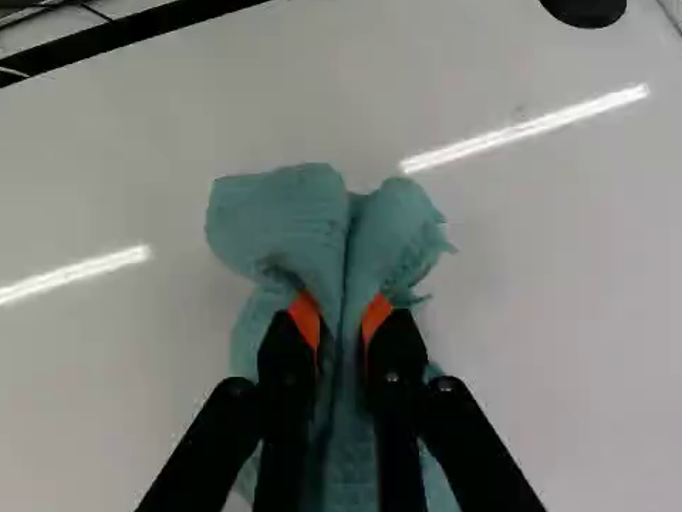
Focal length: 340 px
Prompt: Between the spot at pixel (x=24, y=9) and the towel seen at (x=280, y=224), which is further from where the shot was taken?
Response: the spot at pixel (x=24, y=9)

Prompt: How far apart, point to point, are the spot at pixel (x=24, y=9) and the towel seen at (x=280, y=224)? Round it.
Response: 39 centimetres

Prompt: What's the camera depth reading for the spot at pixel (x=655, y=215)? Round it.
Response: 28 centimetres

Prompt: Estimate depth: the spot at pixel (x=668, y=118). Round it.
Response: 29 centimetres

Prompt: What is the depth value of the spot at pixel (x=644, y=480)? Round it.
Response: 24 centimetres

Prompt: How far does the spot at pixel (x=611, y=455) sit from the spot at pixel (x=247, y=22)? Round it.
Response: 47 centimetres

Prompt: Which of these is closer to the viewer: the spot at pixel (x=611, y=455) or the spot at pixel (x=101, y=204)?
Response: the spot at pixel (x=611, y=455)

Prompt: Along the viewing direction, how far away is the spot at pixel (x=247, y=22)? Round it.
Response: 32 centimetres

